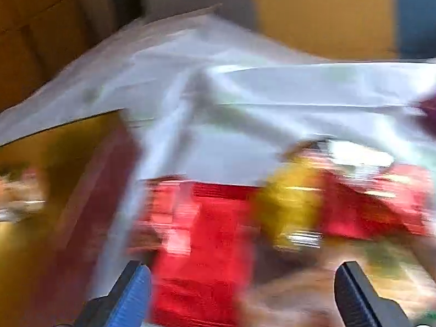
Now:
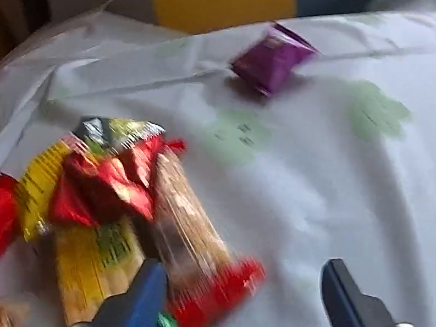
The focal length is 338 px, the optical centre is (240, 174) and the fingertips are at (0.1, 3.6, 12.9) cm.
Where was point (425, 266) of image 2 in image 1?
out of view
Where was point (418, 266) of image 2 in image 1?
out of view
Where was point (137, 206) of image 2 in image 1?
[410, 228]
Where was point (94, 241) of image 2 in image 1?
[363, 254]
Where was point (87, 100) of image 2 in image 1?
[267, 111]
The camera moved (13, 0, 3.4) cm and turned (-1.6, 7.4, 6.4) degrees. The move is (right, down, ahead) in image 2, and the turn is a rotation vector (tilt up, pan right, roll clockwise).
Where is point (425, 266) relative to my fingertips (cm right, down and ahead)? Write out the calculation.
In image 1: out of view, so can't triangulate
Estimated depth: about 13.5 cm
Right of the camera: about 8.5 cm
Down from the camera: about 4.2 cm
Offset = (right, down, depth) - fingertips = (8.5, 4.2, 13.5) - (0.1, 3.6, 12.9) = (8.4, 0.6, 0.6) cm
Would closing now pinch that exact spot? no
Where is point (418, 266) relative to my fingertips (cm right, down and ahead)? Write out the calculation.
In image 1: out of view, so can't triangulate
Estimated depth: about 13.6 cm
Right of the camera: about 8.2 cm
Down from the camera: about 4.2 cm
Offset = (right, down, depth) - fingertips = (8.2, 4.2, 13.6) - (0.1, 3.6, 12.9) = (8.1, 0.6, 0.7) cm
Would closing now pinch that exact spot? no
